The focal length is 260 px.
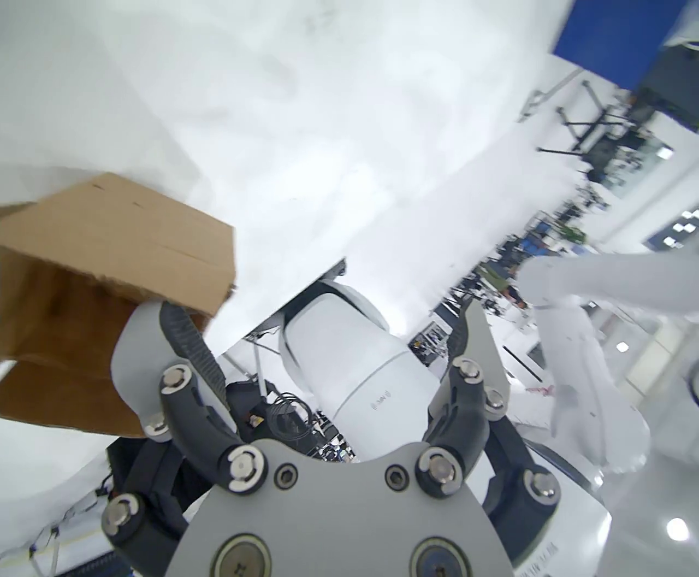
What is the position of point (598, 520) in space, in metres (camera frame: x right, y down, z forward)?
(0.356, 0.309, 0.309)

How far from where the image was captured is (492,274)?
189.79 inches

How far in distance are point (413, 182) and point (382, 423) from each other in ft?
1.256

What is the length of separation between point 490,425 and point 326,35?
242 millimetres

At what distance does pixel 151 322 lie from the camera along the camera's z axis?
3.24 inches

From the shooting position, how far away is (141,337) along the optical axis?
7.8 centimetres

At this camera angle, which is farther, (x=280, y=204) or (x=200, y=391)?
(x=280, y=204)

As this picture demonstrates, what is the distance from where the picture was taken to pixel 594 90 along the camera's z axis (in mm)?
2531

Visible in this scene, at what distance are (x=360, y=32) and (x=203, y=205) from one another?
174mm

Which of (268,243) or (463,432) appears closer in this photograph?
(463,432)

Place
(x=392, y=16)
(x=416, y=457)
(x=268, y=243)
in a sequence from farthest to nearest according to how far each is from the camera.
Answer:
(x=268, y=243) > (x=392, y=16) > (x=416, y=457)

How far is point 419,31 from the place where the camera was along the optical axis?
209 millimetres

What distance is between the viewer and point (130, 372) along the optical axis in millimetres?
73

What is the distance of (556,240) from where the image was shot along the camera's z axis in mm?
4794

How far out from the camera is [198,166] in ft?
0.587

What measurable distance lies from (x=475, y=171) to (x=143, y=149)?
9.063 feet

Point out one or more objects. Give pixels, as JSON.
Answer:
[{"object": "brown carton", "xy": [114, 240]}]

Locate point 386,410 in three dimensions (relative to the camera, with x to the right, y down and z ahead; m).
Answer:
(0.078, 0.191, 0.434)
